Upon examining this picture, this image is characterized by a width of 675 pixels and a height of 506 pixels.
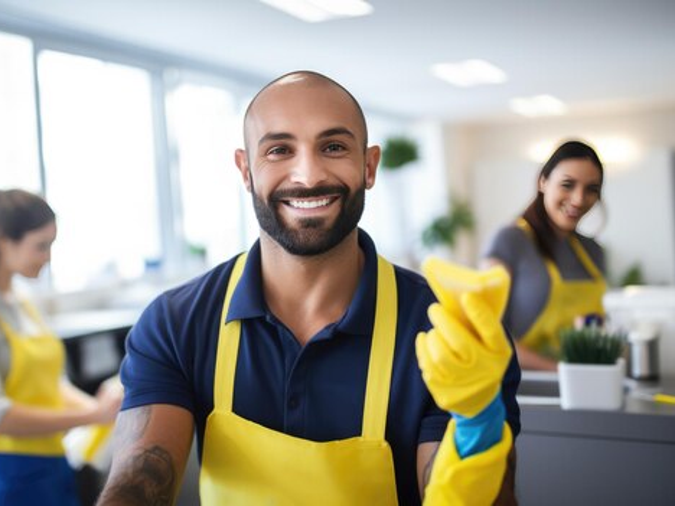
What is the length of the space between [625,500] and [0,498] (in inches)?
59.3

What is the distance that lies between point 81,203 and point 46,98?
69 centimetres

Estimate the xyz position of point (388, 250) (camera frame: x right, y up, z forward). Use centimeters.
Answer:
(63, 4, 1011)

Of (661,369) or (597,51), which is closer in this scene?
(661,369)

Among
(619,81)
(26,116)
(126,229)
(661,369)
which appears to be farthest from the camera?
(619,81)

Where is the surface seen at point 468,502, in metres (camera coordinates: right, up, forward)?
(0.17, -0.32, 1.05)

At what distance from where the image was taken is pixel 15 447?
2.10m

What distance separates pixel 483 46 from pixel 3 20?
3.31m

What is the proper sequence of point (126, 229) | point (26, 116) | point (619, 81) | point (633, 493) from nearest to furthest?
point (633, 493), point (26, 116), point (126, 229), point (619, 81)

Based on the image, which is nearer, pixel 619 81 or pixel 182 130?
pixel 182 130

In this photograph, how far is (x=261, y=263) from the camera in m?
1.44

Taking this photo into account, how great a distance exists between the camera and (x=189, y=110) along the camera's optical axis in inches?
249

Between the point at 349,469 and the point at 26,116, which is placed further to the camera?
the point at 26,116

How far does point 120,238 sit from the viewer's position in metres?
5.54

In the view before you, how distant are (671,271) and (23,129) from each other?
766 centimetres

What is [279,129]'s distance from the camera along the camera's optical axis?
1.29 m

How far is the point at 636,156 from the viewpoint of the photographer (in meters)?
9.99

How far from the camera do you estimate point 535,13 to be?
199 inches

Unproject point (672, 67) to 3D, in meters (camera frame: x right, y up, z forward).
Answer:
(3.05, 1.70, 7.62)

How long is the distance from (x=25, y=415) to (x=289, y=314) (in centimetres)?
104

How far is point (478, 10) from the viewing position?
15.9ft

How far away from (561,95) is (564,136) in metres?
2.11

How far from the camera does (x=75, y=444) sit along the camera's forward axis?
2.54m
